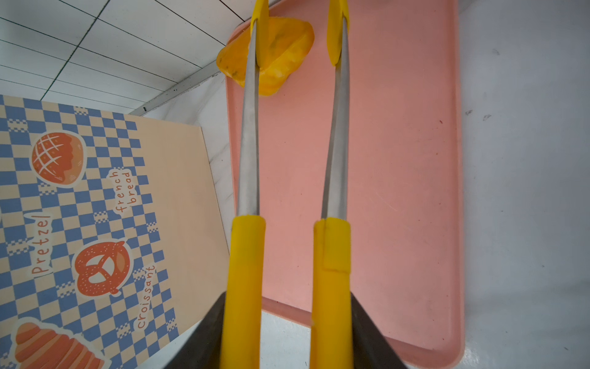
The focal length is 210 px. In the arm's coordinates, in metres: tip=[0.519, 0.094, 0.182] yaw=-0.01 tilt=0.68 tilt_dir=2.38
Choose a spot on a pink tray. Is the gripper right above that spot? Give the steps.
Pink tray: pixel (404, 160)
Going straight down, the gripper lands at: (288, 302)
Gap right in the image ~ 0.042 m
Gap up in the image ~ 0.071 m
Image right, in the arm's axes = (cos(yaw), sin(yaw)) = (cos(-0.01), sin(-0.01)) = (1.000, -0.010)
Image up, in the arm's axes = (-sin(yaw), cos(yaw)) = (0.010, 1.000)
Move = gap right * image right + gap up * image up = 0.042 * (1.000, -0.010) + 0.071 * (0.010, 1.000) = (0.043, 0.071) m
Goal = tip + move = (0.519, 0.094) + (0.043, 0.071) = (0.562, 0.165) m
Distance to move = sqrt(0.043**2 + 0.071**2) = 0.083 m
Lined up (within 0.02 m)? 0.083 >= 0.02, so no
